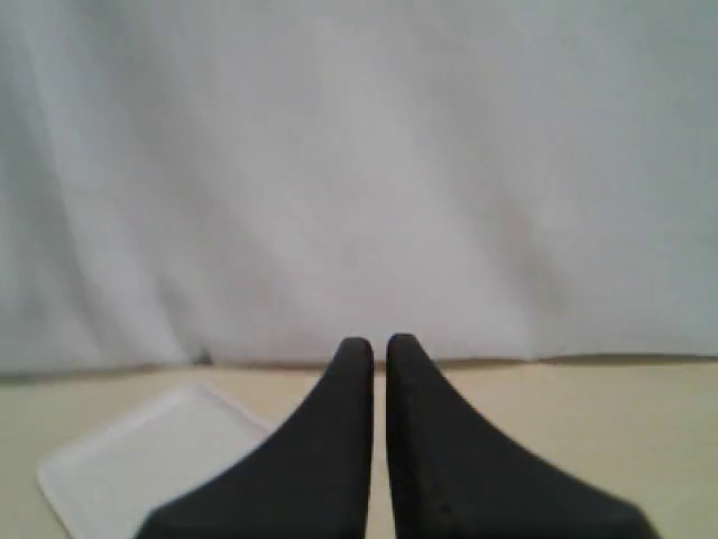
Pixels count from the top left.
Operator: what depth is the surface at (364, 416) at
A: 1.9 centimetres
B: 4.0 centimetres
C: 8.4 centimetres
D: 0.9 centimetres
Robot: C
Operator: If I'm looking through this camera, how far away is the surface at (213, 190)?
A: 43.5 centimetres
B: 121.2 centimetres
C: 86.1 centimetres
D: 61.2 centimetres
Robot: D
Operator: Determine the distance from the surface at (507, 70) to the surface at (364, 416).
A: 49.9 centimetres
B: 23.6 centimetres
Robot: A
Operator: distance camera the surface at (374, 44)
A: 52.6 centimetres
B: 25.6 centimetres
Robot: A
Operator: What's the depth of the surface at (242, 112) in this frame?
A: 56.8 centimetres
B: 122.3 centimetres
Robot: A
Operator: How far does the camera sit from the surface at (190, 81)?
A: 14.2 centimetres
B: 22.4 centimetres
C: 35.5 centimetres
D: 56.1 centimetres
Robot: D
Operator: Please determine how far apart the surface at (374, 44) and the surface at (190, 81) are.
A: 36.7 centimetres
B: 18.9 centimetres
Robot: B
